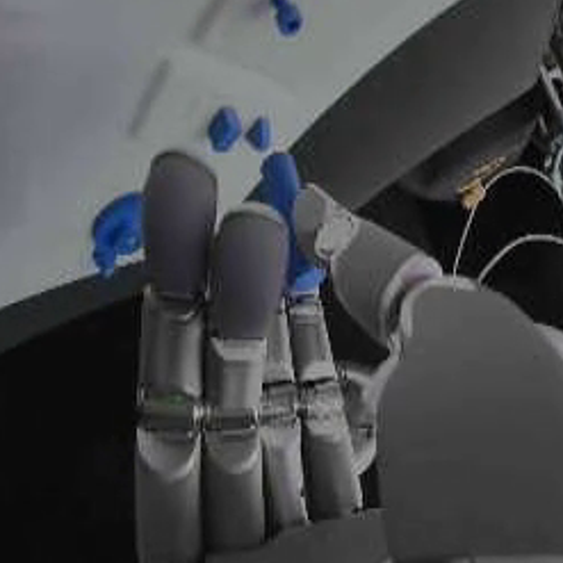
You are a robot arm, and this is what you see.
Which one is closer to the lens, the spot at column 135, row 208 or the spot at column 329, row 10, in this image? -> The spot at column 329, row 10
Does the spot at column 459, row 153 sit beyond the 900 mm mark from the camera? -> Yes
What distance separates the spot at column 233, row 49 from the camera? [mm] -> 170 mm
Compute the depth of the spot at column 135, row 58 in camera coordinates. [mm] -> 142 mm
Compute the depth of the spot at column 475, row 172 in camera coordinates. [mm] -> 1305 mm
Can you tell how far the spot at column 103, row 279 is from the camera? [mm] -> 336 mm
